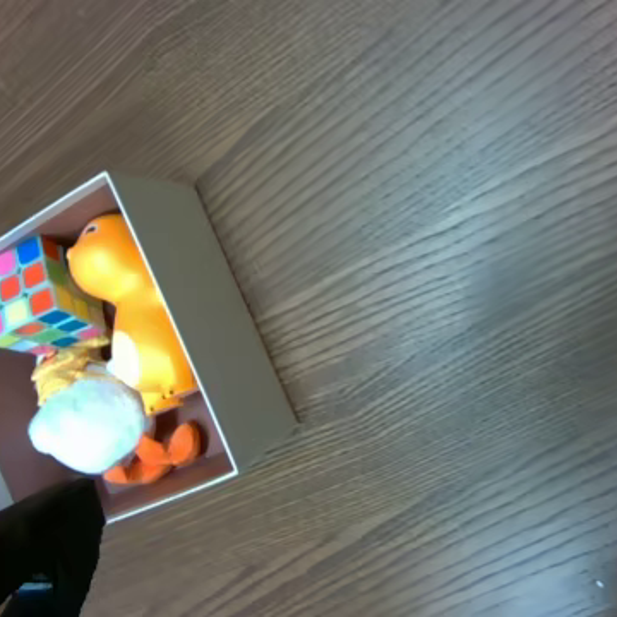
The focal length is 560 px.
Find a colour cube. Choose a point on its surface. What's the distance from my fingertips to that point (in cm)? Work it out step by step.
Where the fingertips would meet: pixel (355, 510), depth ≈ 9.5 cm
Colour cube: pixel (40, 316), depth ≈ 36.2 cm
Ahead = object depth - fingertip depth = 36.2 - 9.5 = 26.7 cm
Right of the fingertips ≈ -20.7 cm
Down from the fingertips ≈ -2.8 cm
Distance = sqrt(ahead^2 + right^2 + down^2) = sqrt(26.7^2 + (-20.7)^2 + (-2.8)^2) = 33.9 cm
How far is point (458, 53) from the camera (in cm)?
34.4
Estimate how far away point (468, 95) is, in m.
0.345
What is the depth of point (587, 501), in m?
0.350
